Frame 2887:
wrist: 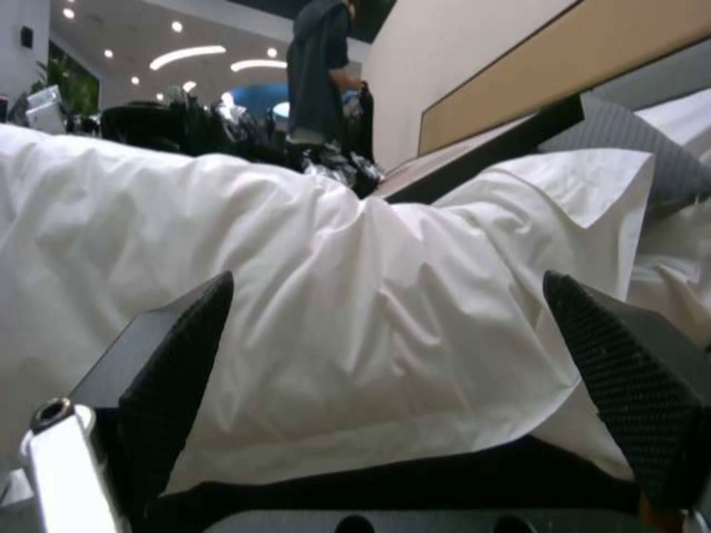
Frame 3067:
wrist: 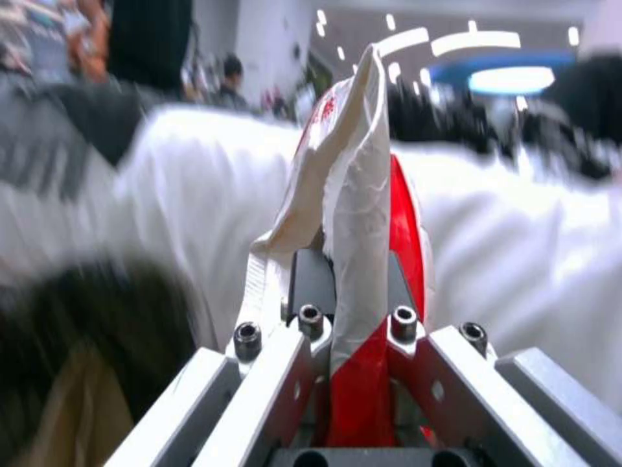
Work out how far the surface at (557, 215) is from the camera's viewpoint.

229 millimetres

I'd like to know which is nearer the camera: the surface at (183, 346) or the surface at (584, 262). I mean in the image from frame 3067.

the surface at (584, 262)

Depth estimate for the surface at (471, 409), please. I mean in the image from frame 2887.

296 millimetres

